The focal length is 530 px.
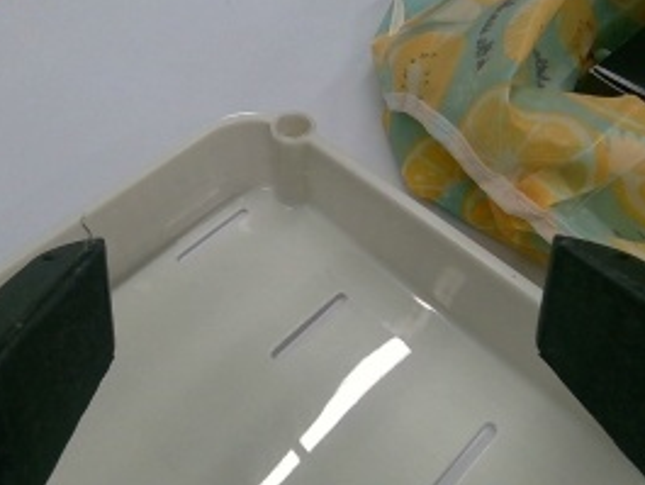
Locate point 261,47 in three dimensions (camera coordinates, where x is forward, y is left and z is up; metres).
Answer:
(0.278, 0.033, 0.104)

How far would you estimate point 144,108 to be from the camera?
9.91 inches

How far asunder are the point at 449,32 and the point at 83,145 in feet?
0.546

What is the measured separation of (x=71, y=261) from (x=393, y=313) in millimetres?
128

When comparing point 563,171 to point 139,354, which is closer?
point 563,171

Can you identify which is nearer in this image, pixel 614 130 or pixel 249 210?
pixel 614 130

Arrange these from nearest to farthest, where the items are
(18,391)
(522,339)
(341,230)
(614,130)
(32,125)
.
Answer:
(18,391) → (614,130) → (522,339) → (341,230) → (32,125)

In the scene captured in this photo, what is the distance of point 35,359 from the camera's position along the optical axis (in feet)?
0.223

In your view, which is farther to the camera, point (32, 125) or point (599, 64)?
point (32, 125)

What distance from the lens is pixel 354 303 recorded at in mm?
192

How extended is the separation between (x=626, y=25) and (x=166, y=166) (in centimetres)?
23.5

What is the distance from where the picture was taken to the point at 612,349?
0.084 metres

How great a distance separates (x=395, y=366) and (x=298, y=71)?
15.9 cm

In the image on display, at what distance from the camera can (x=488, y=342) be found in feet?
0.597

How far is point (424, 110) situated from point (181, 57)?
6.00 inches

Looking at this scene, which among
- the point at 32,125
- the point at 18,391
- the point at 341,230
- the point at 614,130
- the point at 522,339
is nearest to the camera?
the point at 18,391

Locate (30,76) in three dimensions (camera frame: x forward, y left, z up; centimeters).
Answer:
(26.6, 15.6, 8.9)

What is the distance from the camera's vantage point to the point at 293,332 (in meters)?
0.186

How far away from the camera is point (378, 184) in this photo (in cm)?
17.8

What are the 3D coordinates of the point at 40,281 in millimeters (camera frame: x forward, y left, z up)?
(76, 43, -6)

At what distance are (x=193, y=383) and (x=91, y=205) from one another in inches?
2.74

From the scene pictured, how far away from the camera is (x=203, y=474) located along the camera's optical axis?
15.9 centimetres

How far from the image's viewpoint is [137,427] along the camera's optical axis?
6.53 inches
